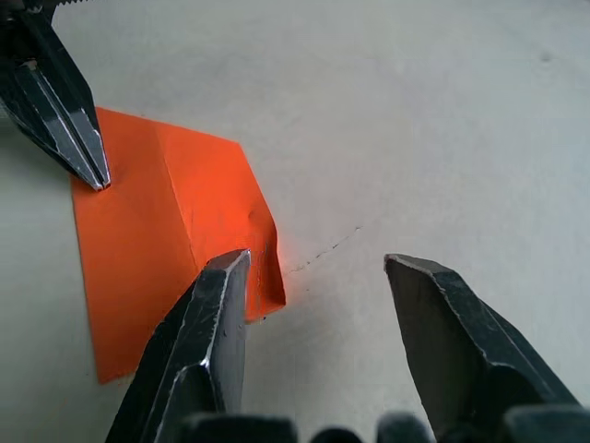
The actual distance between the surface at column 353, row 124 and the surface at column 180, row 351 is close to 14.7 centimeters.
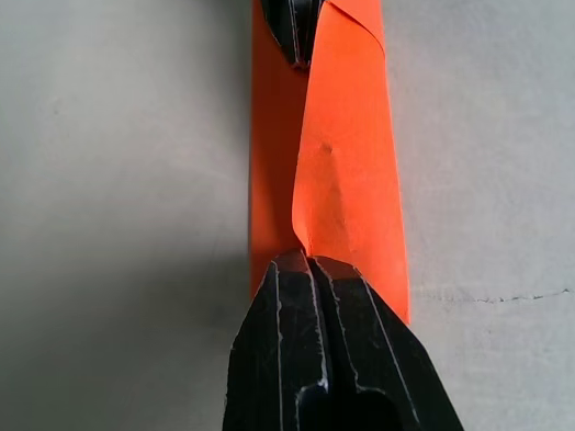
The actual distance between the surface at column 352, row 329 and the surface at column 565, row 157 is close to 11.7 centimeters.
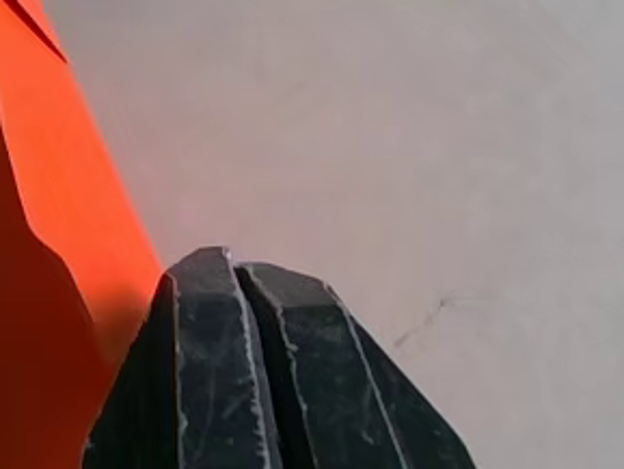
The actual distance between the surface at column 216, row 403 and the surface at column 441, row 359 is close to 9.7 centimeters.
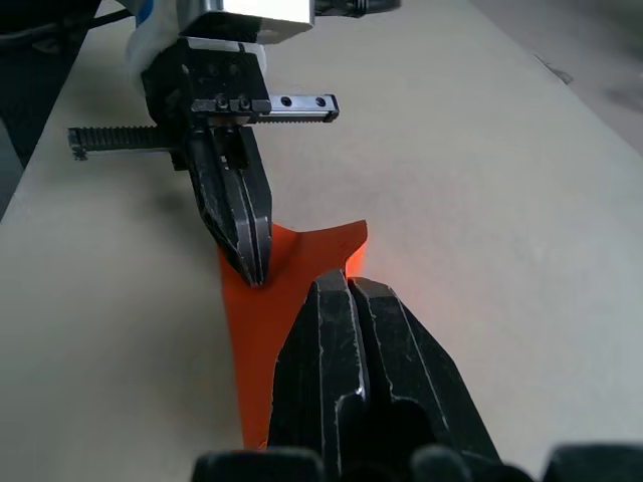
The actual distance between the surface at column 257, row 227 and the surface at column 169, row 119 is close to 7.0 centimeters.
